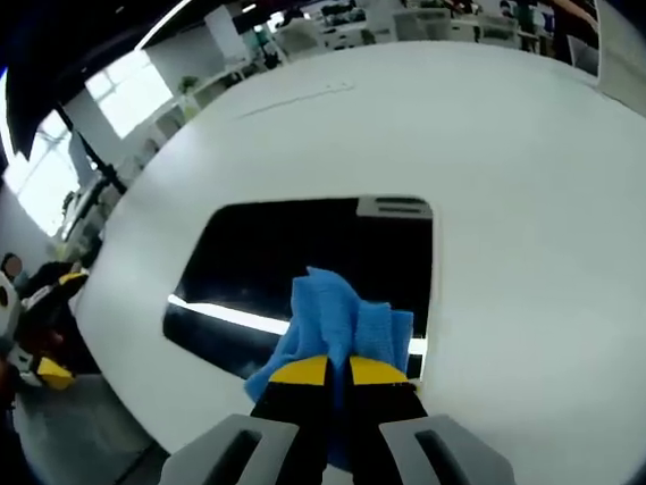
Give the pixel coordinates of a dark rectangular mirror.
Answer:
[291,268]

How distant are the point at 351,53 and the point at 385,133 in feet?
2.21

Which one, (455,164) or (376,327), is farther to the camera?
(455,164)

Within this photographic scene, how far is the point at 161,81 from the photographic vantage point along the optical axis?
3316mm

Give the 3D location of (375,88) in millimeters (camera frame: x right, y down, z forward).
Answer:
(92, -279, 359)

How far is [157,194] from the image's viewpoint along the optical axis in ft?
1.33

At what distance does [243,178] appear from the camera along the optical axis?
292 mm

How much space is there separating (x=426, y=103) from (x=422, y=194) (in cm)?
19.6

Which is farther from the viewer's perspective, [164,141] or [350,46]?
[164,141]

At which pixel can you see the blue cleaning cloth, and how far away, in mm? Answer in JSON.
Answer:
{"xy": [342, 327], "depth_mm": 111}

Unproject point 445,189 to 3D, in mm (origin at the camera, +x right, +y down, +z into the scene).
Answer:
(104, -46, 181)

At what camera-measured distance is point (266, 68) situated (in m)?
3.28

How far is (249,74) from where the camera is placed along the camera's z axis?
3.25m

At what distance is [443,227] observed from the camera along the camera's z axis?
161mm

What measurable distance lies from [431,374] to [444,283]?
0.06 metres

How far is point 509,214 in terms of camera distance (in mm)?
147

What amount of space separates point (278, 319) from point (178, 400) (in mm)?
122

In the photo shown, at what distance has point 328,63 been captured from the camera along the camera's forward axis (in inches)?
24.50

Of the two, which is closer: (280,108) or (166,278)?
(166,278)
